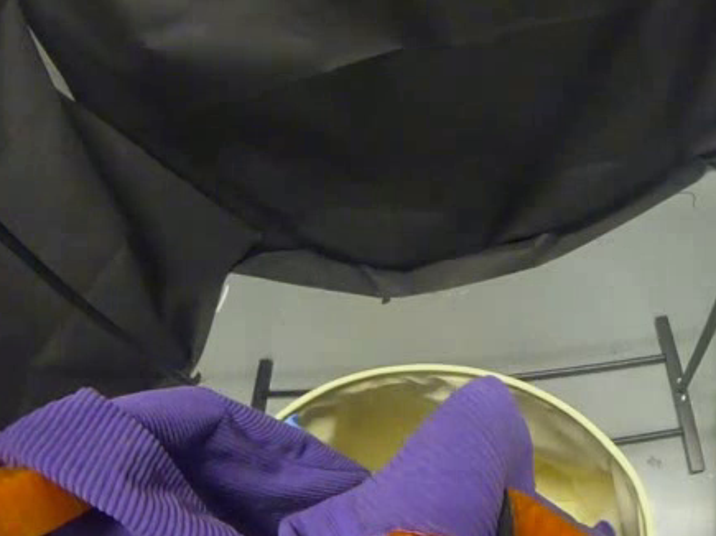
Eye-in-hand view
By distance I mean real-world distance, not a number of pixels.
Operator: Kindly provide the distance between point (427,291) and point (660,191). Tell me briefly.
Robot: Approximately 53.4 cm.
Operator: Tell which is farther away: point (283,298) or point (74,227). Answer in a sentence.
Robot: Point (283,298) is farther.
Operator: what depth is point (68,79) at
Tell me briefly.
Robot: Maybe 96.1 cm.
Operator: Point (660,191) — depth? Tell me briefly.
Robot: 92.8 cm or so.
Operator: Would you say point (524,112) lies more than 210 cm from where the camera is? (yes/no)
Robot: no
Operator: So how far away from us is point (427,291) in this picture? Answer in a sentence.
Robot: The camera is 104.8 cm from point (427,291).
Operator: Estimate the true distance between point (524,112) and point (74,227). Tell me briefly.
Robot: About 92.8 cm.
